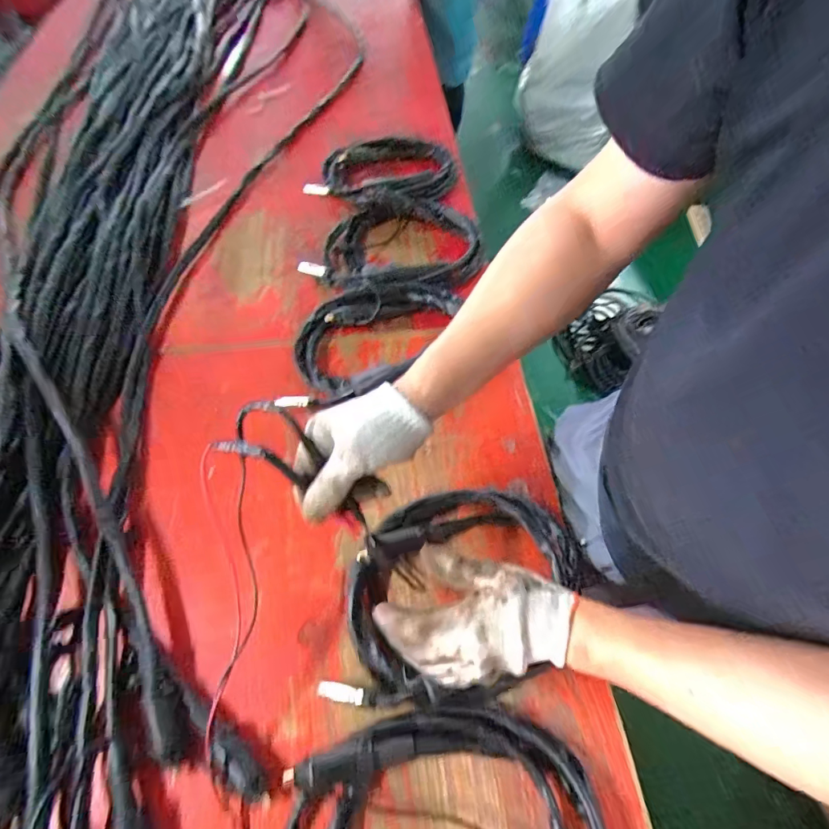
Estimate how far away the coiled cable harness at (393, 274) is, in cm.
84.9
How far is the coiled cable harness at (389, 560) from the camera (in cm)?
53.4
